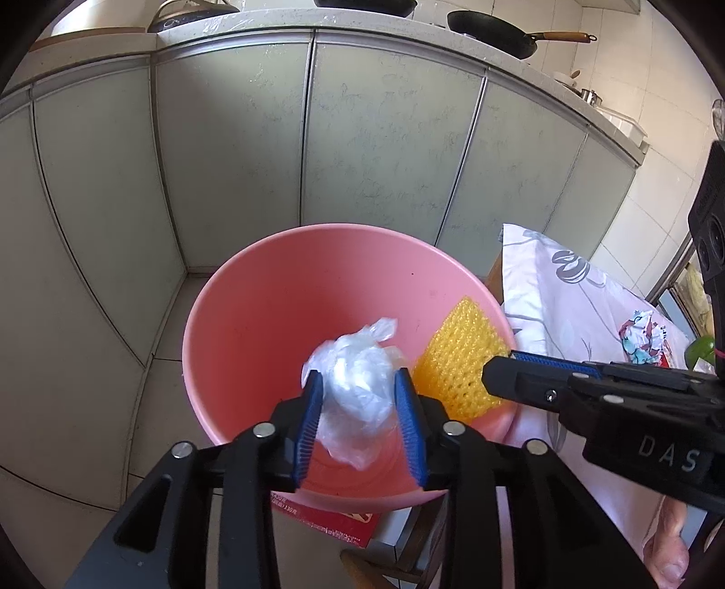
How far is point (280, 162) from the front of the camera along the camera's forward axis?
22.71 inches

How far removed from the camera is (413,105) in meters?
0.501

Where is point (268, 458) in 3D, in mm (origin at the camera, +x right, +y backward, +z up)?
(-26, -68, -43)

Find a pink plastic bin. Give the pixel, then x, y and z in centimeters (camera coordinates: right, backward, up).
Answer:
(253, 318), at (-9.1, -22.6, -0.9)

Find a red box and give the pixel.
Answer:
(326, 520)

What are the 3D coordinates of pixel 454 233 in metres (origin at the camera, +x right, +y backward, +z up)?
(0.280, -0.782, 0.223)

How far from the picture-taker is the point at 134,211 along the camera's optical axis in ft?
1.462

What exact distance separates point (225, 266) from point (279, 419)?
14.4 centimetres

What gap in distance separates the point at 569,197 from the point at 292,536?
1184 mm

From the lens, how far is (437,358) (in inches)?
5.94

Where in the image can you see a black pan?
[493, 32]

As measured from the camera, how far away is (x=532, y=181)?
0.645 meters

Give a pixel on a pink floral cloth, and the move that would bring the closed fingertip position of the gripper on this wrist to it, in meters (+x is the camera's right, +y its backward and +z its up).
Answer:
(566, 308), offset (0.218, -0.107, 0.034)

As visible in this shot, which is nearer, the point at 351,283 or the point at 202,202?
the point at 351,283

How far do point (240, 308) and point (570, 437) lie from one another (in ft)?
0.879

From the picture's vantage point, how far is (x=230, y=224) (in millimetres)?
681

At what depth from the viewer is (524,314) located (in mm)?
216

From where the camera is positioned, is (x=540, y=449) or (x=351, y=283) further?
(x=351, y=283)

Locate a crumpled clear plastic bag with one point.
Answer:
(357, 381)

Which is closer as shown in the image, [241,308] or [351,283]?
[241,308]

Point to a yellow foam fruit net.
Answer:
(457, 357)

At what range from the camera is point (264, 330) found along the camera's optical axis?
247 mm

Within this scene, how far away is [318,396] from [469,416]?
78 mm
